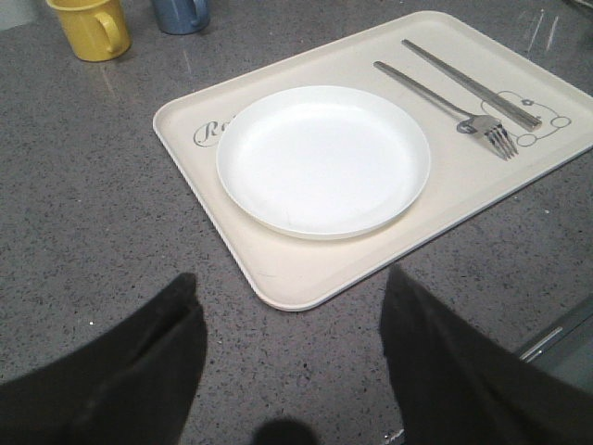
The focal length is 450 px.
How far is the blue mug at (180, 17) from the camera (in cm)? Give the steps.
True size ≈ 6.5 cm
Edge pixels: (156, 17), (209, 17)
Apparent size = 209 − 156 = 53 px
Distance from the camera = focal length × true size / apparent size = 450 × 6.5 / 53 = 55.2 cm
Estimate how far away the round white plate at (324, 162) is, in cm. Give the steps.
True size ≈ 18.0 cm
Edge pixels: (217, 162), (429, 162)
Apparent size = 429 − 217 = 212 px
Distance from the camera = focal length × true size / apparent size = 450 × 18.0 / 212 = 38.2 cm
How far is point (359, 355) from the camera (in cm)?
29.3
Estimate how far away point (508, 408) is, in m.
0.07
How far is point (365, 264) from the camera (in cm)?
33.5
